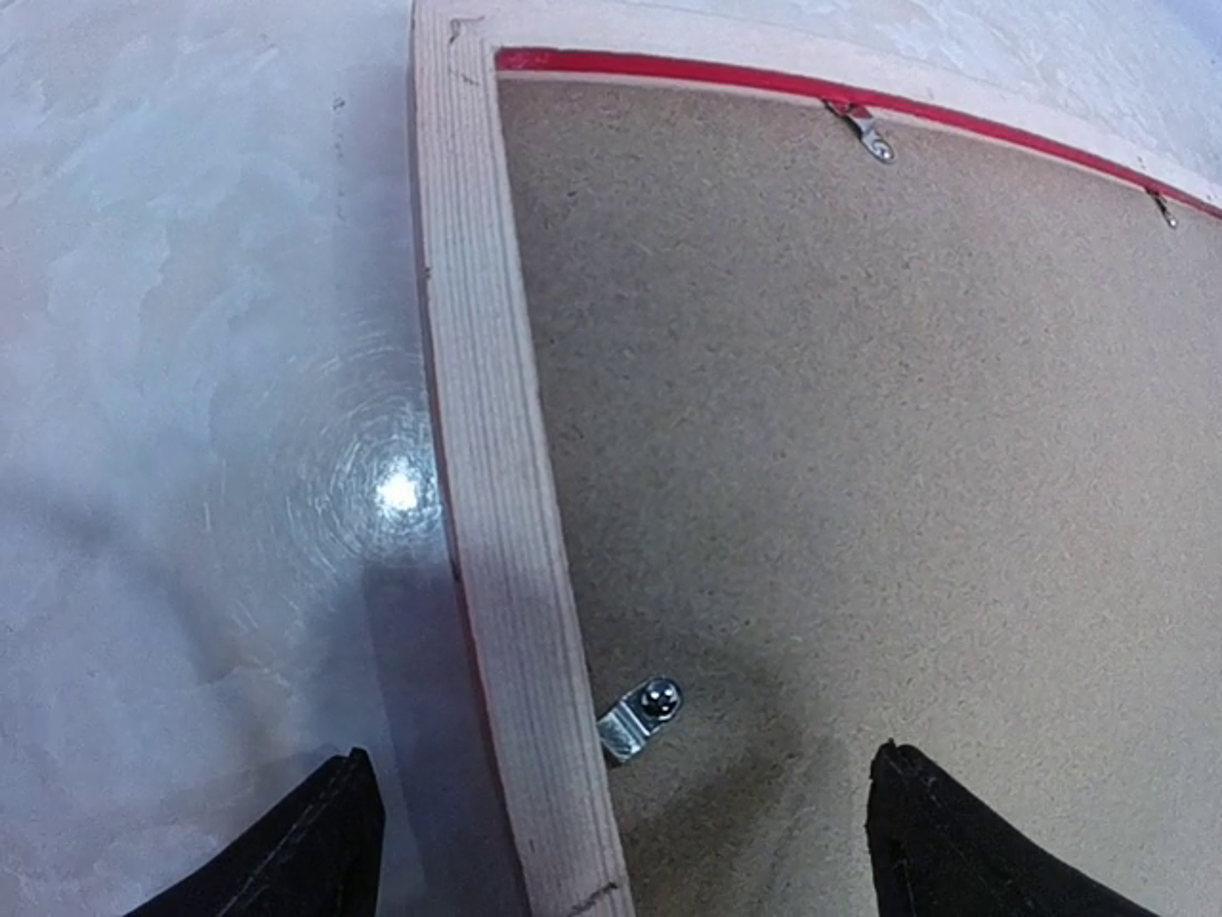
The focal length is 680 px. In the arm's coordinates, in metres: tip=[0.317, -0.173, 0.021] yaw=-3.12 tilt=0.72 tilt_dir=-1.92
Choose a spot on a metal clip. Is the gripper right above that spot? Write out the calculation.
Metal clip: at (652, 705)
Where the gripper would land: (616, 789)
Error right in the picture ≈ 0.005 m
Error up in the picture ≈ 0.014 m
Picture right, in the arm's axes = (cos(yaw), sin(yaw)) = (cos(-3.12), sin(-3.12)) = (-1.000, -0.022)
Picture up, in the arm's axes = (-sin(yaw), cos(yaw)) = (0.022, -1.000)
Move = error right × picture right + error up × picture up = 0.005 × (-1.000, -0.022) + 0.014 × (0.022, -1.000) = (-0.005, -0.014) m
Goal = tip + move = (0.317, -0.173) + (-0.005, -0.014) = (0.312, -0.187) m
Length of the move = √((-0.005)² + (-0.014)²) = 0.015 m
Lined up (within 0.02 m)? 0.015 < 0.02, so yes
